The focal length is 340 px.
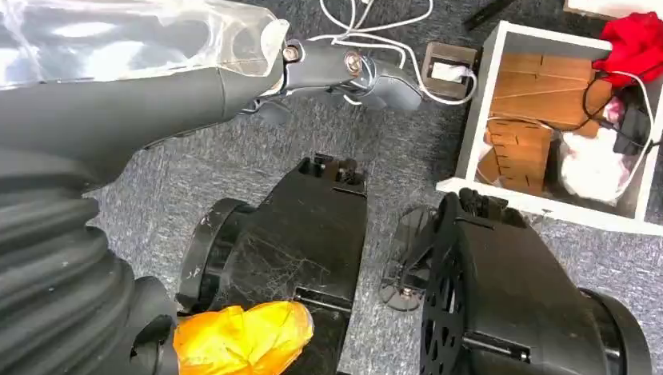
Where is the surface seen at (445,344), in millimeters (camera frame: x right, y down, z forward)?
(85, 118, 255)

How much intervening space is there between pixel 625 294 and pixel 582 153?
32.9 centimetres

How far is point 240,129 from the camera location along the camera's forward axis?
0.770 m

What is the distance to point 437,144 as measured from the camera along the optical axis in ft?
2.370

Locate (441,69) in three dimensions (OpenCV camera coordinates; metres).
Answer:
(0.228, -0.246, 0.708)

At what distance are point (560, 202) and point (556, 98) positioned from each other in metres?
0.204

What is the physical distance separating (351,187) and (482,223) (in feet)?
0.433

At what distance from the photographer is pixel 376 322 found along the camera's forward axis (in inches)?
29.30

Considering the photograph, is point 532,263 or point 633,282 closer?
point 532,263

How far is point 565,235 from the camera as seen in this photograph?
2.239 feet

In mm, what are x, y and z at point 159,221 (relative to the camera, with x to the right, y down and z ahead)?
(-396, 77, 790)

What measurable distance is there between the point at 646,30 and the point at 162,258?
1045 mm

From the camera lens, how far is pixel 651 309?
26.68 inches

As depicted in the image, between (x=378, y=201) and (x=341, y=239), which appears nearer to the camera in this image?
(x=341, y=239)

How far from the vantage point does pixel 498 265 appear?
0.880 feet

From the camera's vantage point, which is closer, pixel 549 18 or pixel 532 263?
pixel 532 263

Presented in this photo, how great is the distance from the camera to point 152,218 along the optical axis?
2.595ft

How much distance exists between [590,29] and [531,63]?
0.169 meters

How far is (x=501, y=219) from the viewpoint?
34.4 cm

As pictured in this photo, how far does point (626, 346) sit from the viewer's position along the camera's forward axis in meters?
0.226

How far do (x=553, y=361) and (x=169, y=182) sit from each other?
2.552 feet
